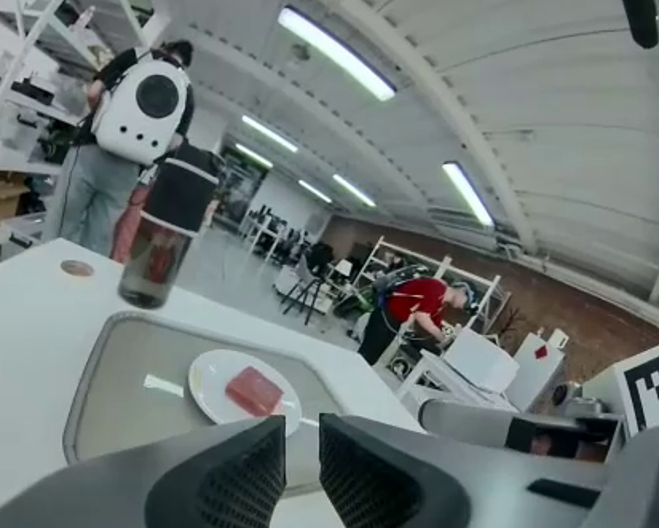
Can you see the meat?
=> Yes
